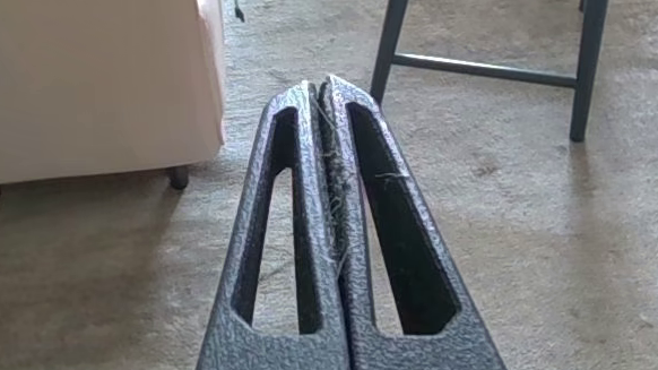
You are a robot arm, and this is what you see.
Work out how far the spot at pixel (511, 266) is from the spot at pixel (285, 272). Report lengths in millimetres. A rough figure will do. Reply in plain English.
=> 359 mm or so.
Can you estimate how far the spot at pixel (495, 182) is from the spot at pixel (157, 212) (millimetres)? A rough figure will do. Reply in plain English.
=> Roughly 589 mm in a straight line.
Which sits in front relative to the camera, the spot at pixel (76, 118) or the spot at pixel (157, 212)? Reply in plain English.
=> The spot at pixel (76, 118) is nearer the lens.
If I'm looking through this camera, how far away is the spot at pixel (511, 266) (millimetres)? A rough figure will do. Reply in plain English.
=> I'd estimate 1196 mm.
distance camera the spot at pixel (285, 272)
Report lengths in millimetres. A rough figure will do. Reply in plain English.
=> Approximately 1149 mm.
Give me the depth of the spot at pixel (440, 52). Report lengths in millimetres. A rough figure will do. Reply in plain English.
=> Roughly 1477 mm from the viewpoint.
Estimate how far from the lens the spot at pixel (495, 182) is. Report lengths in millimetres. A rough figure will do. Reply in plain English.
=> About 1290 mm.
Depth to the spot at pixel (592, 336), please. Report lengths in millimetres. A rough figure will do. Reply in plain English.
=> Its depth is about 1129 mm.
